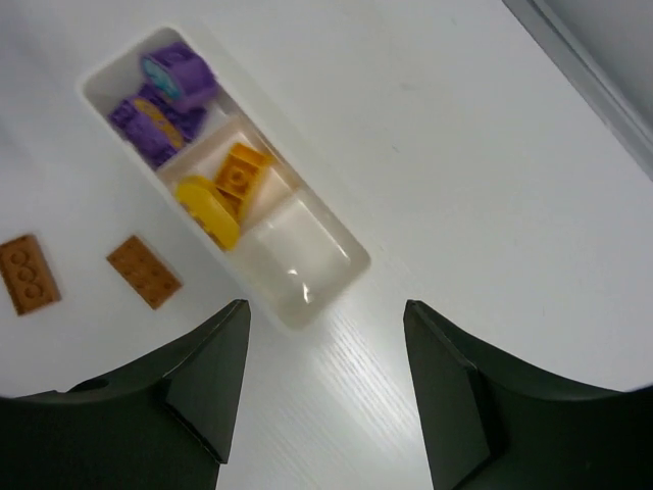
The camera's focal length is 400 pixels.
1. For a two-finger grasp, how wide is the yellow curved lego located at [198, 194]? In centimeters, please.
2.7
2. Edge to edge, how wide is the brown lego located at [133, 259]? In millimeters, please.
32
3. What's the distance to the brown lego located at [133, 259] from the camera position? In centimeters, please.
35.2
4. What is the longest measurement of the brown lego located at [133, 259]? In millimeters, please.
63
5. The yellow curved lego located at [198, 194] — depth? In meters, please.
0.294
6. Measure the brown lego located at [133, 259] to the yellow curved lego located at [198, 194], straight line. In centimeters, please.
10.9
